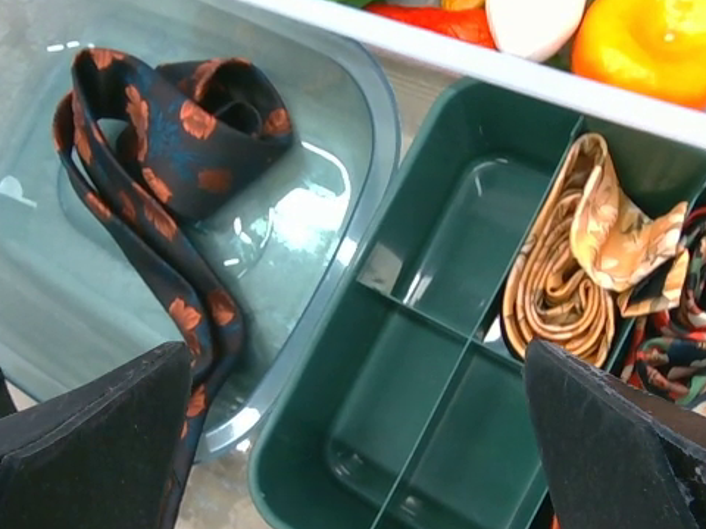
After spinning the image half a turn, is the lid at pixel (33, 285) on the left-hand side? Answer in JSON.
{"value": "no"}
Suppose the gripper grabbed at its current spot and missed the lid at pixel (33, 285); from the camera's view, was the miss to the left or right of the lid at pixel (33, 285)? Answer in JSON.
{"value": "right"}
